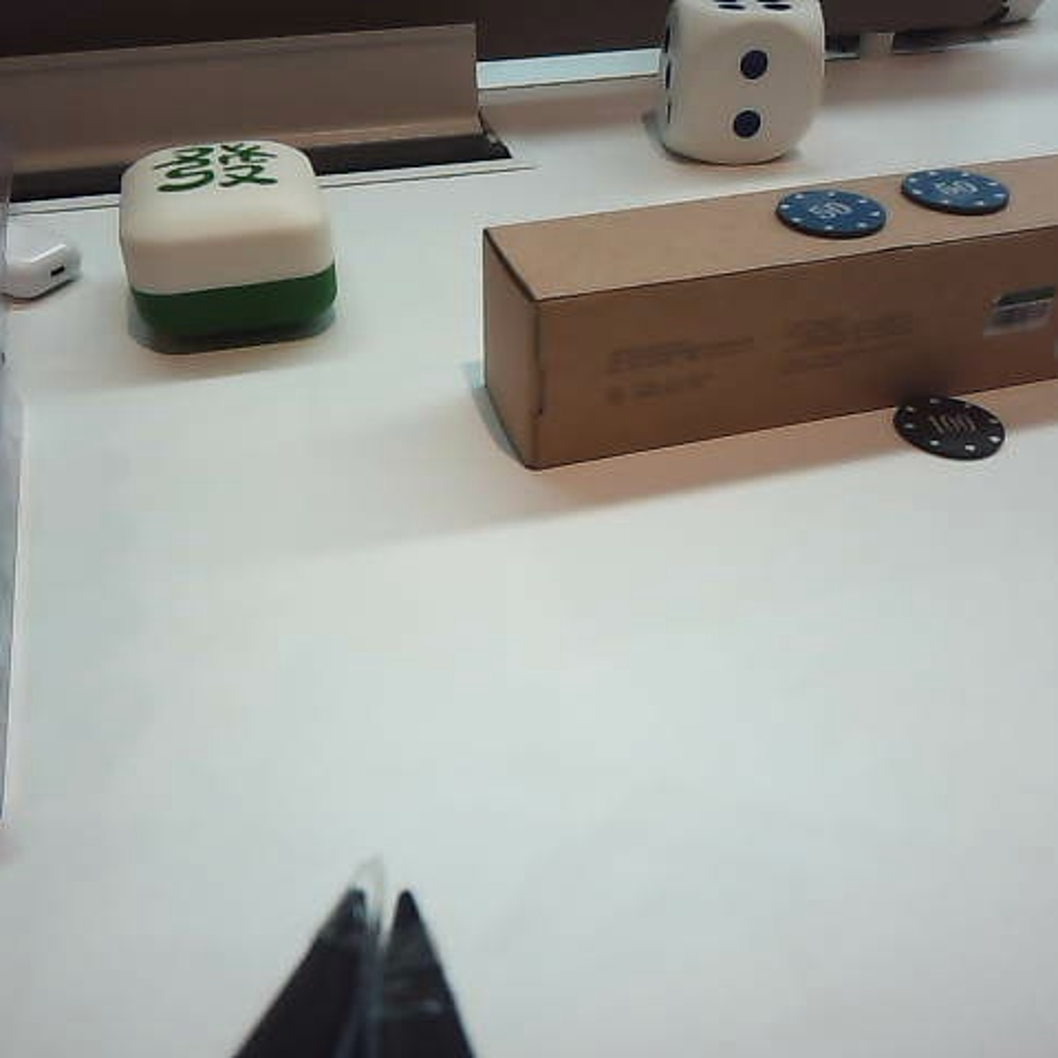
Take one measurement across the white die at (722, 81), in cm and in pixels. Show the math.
Real size ≈ 9.0 cm
Opposite edges: (662, 81), (823, 81)
Apparent size = 823 - 662 = 161 px
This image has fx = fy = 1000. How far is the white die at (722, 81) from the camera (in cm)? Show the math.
Depth = focal length · real size / apparent size = 1000 · 9.0 / 161 = 55.9 cm
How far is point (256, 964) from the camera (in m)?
0.22
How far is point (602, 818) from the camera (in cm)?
25.2
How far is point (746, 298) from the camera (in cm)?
34.6
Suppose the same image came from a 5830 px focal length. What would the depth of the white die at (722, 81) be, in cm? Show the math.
Depth = focal length · real size / apparent size = 5830 · 9.0 / 161 = 325.9 cm
